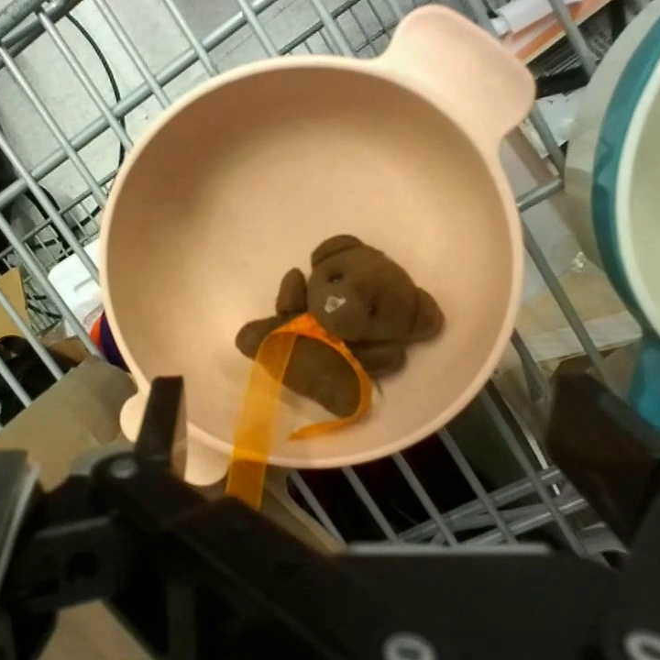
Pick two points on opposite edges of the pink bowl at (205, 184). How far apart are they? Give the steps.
Real size ≈ 11.4 cm
Opposite edges: (102, 283), (518, 214)
Size in the image = √((518 - 102)² + (283 - 214)²) = 422 px
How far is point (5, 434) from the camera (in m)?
0.202
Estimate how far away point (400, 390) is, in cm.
20.3
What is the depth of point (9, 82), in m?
0.960
